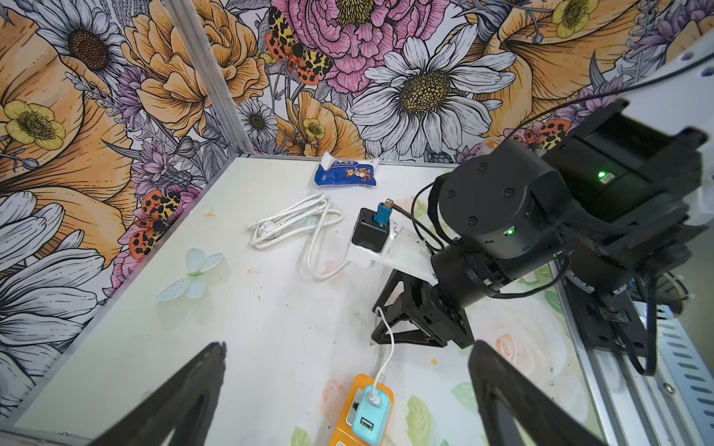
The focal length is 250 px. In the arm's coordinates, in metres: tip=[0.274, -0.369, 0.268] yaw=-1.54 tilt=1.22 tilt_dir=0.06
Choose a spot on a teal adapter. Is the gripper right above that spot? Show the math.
Teal adapter: pixel (369, 419)
Where the gripper would land: (370, 420)
Offset right in the image ≈ -0.001 m
Offset up in the image ≈ 0.001 m
Image right, in the arm's axes = (cos(yaw), sin(yaw)) = (cos(-1.54), sin(-1.54)) = (0.031, -1.000)
Image up, in the arm's axes = (-sin(yaw), cos(yaw)) = (1.000, 0.031)
Move = offset right · image right + offset up · image up = -0.001 · (0.031, -1.000) + 0.001 · (1.000, 0.031) = (0.001, 0.001) m
Goal = tip + move = (0.274, -0.369) + (0.001, 0.001) = (0.275, -0.368) m
Distance to move = √(0.001² + 0.001²) = 0.001 m
Lined up (within 0.02 m)? 0.001 < 0.02, so yes
